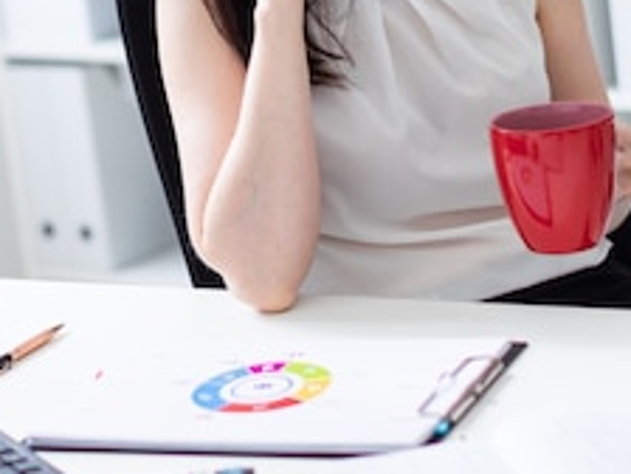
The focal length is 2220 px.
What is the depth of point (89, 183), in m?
3.678
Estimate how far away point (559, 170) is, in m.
1.621
